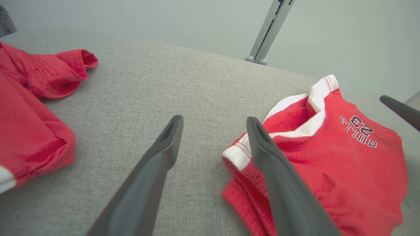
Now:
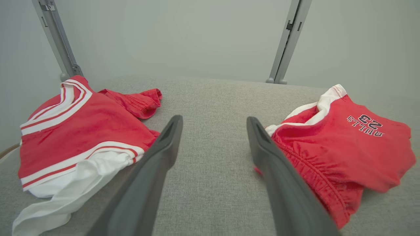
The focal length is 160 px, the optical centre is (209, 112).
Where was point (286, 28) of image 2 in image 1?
[277, 0]
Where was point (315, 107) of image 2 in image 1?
[304, 100]
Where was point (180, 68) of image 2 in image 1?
[145, 27]
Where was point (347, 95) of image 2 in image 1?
[338, 90]
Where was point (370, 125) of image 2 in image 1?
[362, 130]
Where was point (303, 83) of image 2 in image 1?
[283, 67]
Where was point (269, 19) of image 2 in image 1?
out of view
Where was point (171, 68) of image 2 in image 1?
[134, 27]
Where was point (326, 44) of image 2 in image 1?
[315, 26]
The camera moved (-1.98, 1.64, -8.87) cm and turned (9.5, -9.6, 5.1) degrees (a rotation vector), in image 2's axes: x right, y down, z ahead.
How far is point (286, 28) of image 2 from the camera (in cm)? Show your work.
Same point in image 1: (277, 0)
Lens distortion: small
Corrected for the turn = (277, 0) rotated by (-9.5, 9.6, -5.1) degrees = (293, 22)
Shift in x = 293 - 286 = 7 px, too small to triangulate
Depth by eye ~ 66.4 cm
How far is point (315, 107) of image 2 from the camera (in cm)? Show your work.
Same point in image 1: (304, 100)
Lens distortion: small
Corrected for the turn = (304, 100) rotated by (-9.5, 9.6, -5.1) degrees = (344, 116)
Shift in x = 344 - 315 = 29 px
Pixels from centre = 344 - 209 = 135 px
Depth = (focal length * move right - pixels from centre * move ahead) / shift = (160 * (-1.98) - 135 * (-8.87)) / 29 = (-316.8 - (-1197.45)) / 29 = 880.65 / 29 = 30.4 cm
